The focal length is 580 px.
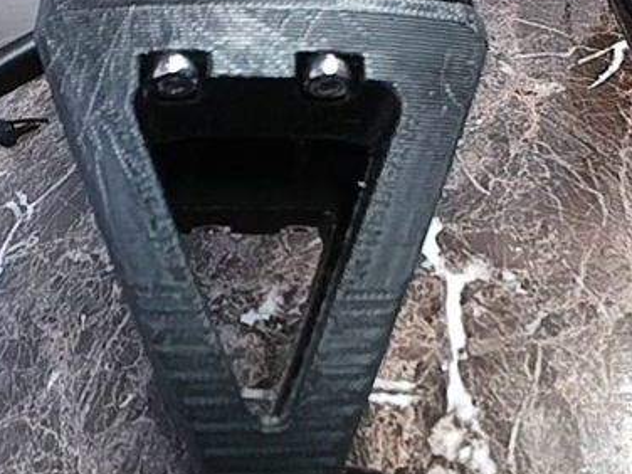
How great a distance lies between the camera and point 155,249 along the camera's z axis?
7.2cm

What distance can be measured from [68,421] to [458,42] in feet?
0.65

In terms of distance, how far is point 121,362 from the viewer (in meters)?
0.22

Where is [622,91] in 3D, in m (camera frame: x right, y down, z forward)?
(0.155, -0.076, 0.260)

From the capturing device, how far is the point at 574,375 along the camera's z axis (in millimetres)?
175

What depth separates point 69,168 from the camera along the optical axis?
0.32m

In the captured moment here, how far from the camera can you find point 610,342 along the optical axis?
0.586ft

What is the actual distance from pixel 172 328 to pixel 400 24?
0.172 feet

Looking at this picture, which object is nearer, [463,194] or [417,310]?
[417,310]

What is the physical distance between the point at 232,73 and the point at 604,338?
0.533ft

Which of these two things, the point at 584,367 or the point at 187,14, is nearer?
the point at 187,14

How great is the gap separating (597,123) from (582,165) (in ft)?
0.10

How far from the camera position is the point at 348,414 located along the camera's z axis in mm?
76

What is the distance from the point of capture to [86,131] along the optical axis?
0.07 metres

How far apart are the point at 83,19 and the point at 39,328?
0.21 meters

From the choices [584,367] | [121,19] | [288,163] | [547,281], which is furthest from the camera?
[547,281]

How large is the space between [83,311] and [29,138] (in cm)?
17.7

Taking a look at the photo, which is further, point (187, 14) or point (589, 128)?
point (589, 128)

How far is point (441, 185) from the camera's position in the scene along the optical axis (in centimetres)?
7.9

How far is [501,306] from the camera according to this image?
198mm

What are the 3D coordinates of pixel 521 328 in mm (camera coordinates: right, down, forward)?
(72, 30, 190)

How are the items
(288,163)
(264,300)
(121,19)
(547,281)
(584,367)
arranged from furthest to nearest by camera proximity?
(264,300), (547,281), (584,367), (288,163), (121,19)

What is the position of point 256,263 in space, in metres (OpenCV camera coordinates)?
(-0.024, 0.011, 0.235)
